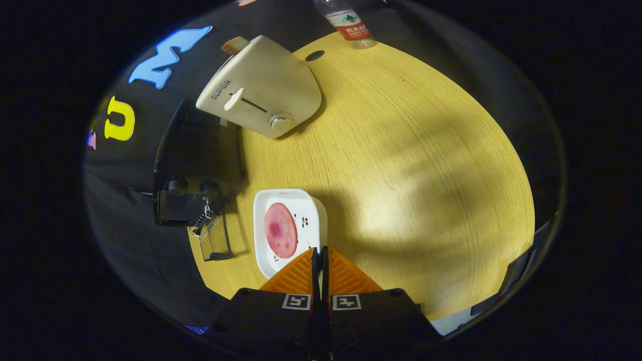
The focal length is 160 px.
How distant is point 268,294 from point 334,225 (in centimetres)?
13.8

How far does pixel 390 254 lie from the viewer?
0.487 feet

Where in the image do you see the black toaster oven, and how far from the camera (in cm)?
(198, 145), 22.5 cm

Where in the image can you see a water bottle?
(351, 25)

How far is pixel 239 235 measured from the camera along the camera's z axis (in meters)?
0.295

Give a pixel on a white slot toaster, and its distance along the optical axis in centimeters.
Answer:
(264, 85), 16.4 centimeters

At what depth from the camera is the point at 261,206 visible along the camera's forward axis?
0.222 m

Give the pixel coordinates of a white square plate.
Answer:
(314,213)

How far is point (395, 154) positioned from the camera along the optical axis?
0.175m

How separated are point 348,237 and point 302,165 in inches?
5.45

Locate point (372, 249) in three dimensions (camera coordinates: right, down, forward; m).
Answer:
(0.052, 0.086, 0.161)

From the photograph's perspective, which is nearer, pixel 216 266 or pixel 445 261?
pixel 445 261

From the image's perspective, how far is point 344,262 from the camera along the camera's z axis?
0.112 meters

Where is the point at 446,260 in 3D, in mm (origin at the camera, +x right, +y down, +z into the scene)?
(128, 94, 113)

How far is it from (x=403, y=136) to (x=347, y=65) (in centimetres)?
24.4

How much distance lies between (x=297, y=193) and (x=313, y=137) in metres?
0.122

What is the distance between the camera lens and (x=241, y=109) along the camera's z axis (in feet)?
0.603

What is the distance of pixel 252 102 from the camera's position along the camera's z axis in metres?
0.180

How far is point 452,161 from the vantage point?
0.136m

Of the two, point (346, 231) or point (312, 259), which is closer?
point (312, 259)

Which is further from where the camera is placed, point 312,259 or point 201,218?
point 201,218
